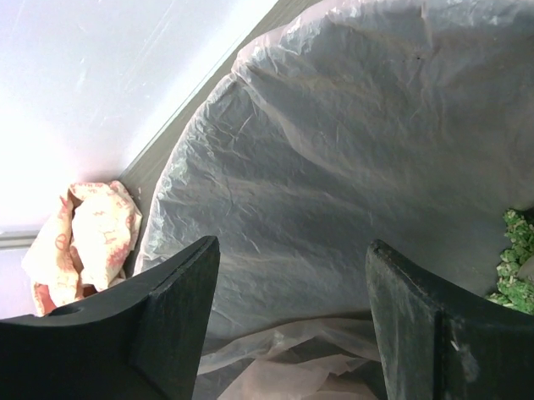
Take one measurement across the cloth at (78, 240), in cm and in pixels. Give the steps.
True span ≈ 24.4 cm
Endpoints: (22, 264), (140, 215)
Apparent span = sqrt((140 - 22)^2 + (264 - 215)^2) = 128 px
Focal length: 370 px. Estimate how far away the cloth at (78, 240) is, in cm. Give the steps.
Distance from the camera = focal length * true span / apparent span = 370 * 24.4 / 128 = 70.5 cm
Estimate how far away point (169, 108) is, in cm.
61.8
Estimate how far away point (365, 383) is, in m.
0.209
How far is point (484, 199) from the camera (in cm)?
22.9
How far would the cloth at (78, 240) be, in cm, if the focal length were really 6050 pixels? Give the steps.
Distance from the camera = focal length * true span / apparent span = 6050 * 24.4 / 128 = 1153.3 cm
